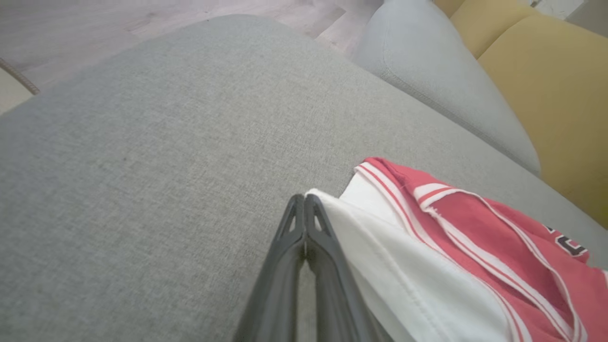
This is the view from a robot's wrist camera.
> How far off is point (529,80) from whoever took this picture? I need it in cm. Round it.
Approximately 86 centimetres.
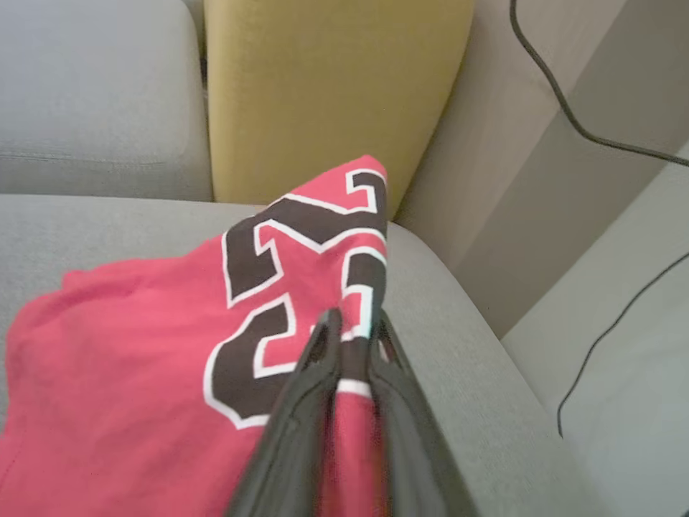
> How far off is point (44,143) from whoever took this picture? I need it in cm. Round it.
Approximately 43 centimetres.
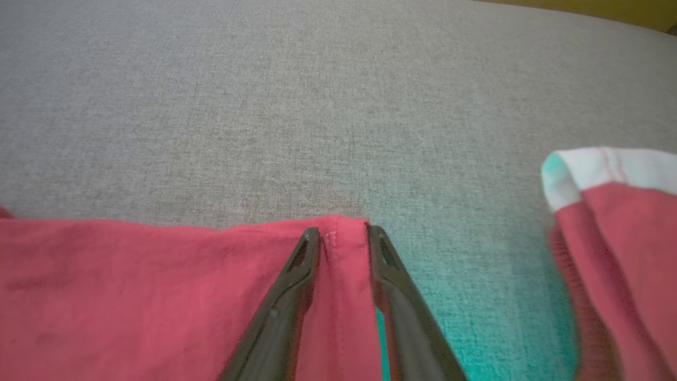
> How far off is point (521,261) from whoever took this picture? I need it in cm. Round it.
Approximately 11 centimetres.
